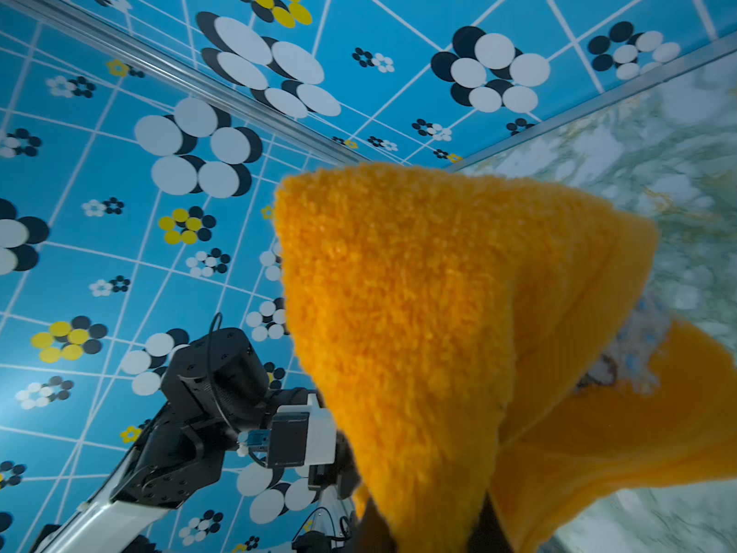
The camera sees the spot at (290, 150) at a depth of 81.1 centimeters.
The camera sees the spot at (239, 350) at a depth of 32.1 centimeters.
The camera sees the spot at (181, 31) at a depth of 59.6 centimeters.
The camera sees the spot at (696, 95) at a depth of 26.3 centimeters.
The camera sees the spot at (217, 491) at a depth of 78.7 centimeters.
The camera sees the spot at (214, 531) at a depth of 79.1 centimeters.
